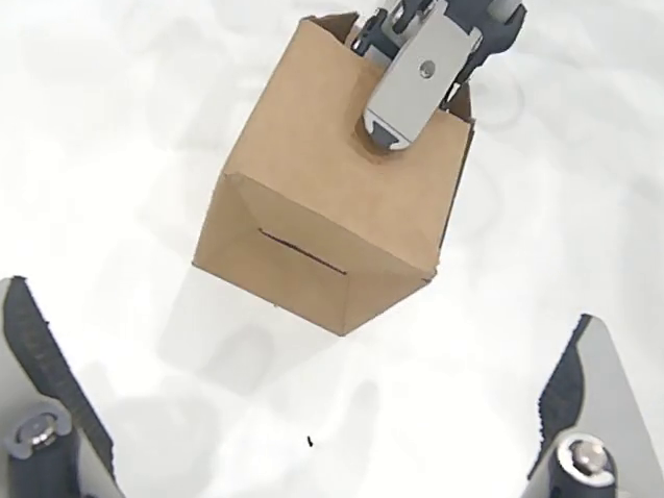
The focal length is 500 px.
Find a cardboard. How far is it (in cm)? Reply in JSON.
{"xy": [329, 226], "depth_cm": 17.8}
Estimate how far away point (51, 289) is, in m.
0.203
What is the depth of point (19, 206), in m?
0.208
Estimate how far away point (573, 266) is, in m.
0.328
